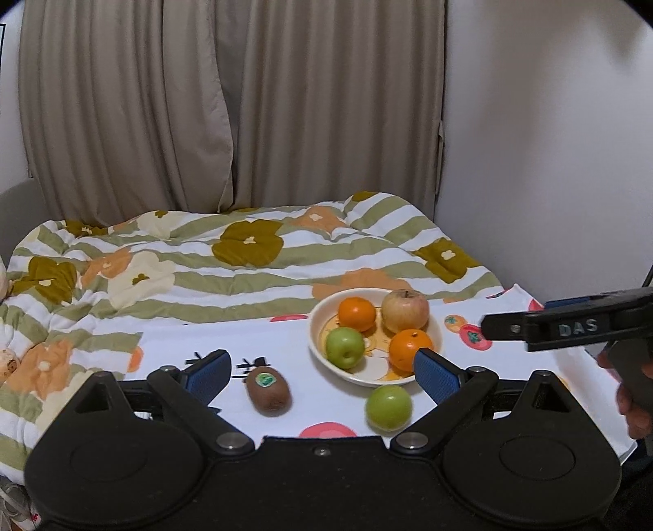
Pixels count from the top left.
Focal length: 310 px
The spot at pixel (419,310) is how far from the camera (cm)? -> The spot at pixel (419,310) sits about 41.6 cm away.
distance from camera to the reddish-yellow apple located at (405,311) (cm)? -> I'd say 41.4 cm.
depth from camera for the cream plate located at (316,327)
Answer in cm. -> It's roughly 44.8 cm from the lens.
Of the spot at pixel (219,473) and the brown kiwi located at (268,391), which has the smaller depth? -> The spot at pixel (219,473) is closest.
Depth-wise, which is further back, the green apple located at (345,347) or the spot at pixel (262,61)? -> The spot at pixel (262,61).
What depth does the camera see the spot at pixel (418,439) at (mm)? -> 61 mm, roughly.
